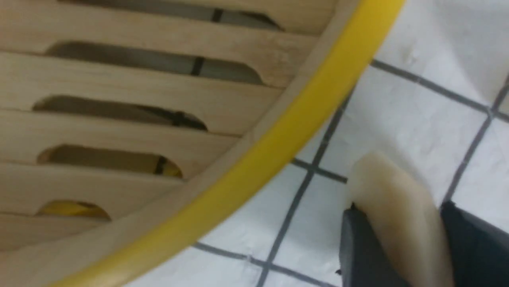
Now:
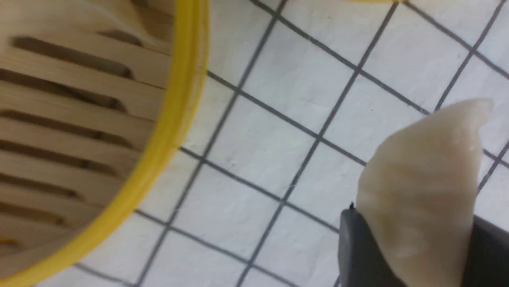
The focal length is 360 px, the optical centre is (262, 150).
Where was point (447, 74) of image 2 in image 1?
out of view
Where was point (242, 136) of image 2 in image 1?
[416, 14]
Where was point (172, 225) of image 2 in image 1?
[319, 166]
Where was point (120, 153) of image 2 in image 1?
[262, 38]
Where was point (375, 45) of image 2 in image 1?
out of view
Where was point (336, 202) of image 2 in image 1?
out of view
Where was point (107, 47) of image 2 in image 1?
out of view
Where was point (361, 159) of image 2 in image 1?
out of view
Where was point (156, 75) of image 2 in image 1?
out of view
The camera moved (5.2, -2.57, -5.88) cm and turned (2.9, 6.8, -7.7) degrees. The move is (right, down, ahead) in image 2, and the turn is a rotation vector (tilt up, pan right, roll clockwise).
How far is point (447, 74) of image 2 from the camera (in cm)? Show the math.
Same point in image 1: out of view, so can't triangulate
Depth ≈ 19.5 cm
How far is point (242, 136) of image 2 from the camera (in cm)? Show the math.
Same point in image 1: (416, 14)
Lens distortion: small
Without the rotation = (416, 14) rotated by (-2.9, -6.8, 7.7) degrees = (380, 57)
Parallax in x = 380 - 242 = 138 px
Pixels from centre = 380 - 262 = 118 px
Depth = (focal length × move right - pixels from centre × move ahead) / parallax = (360 × 5.2 - 118 × (-5.88)) / 138 = (1872 - (-693.84)) / 138 = 2565.84 / 138 = 18.6 cm
